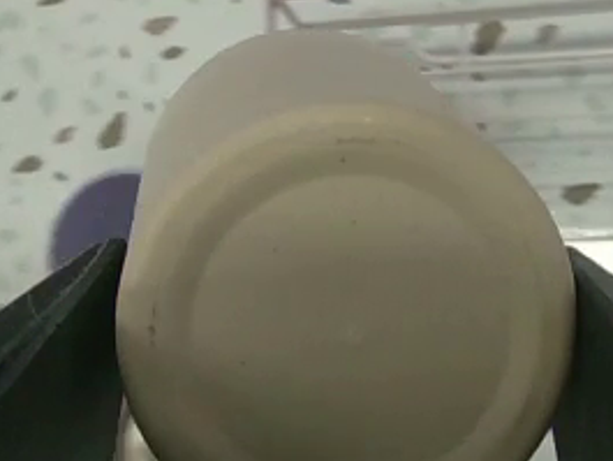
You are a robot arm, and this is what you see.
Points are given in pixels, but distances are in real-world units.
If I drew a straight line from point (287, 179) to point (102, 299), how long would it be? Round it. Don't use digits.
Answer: Three centimetres
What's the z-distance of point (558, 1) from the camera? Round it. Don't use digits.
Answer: Forty-nine centimetres
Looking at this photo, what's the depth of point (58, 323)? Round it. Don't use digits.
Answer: Eleven centimetres
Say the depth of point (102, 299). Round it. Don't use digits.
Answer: Thirteen centimetres
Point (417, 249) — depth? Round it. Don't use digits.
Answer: Twelve centimetres
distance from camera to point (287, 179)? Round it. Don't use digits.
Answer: Eleven centimetres
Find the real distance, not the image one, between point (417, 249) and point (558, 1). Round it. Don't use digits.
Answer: Forty-one centimetres
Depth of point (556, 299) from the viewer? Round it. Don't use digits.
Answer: Twelve centimetres
